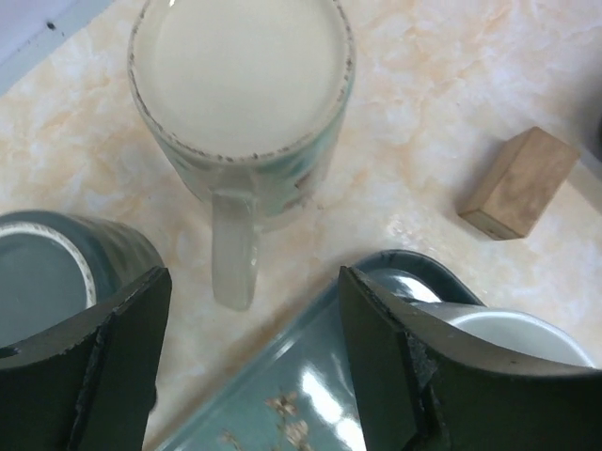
If someone behind the camera can't find the wooden block at (532, 164), should I say check to the left or right of the mug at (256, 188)? Answer: Right.
If the wooden block at (532, 164) and the handle were packed into a tray keeping their left-to-right order from the photo, which end would the handle go in, right or left? Answer: Left.
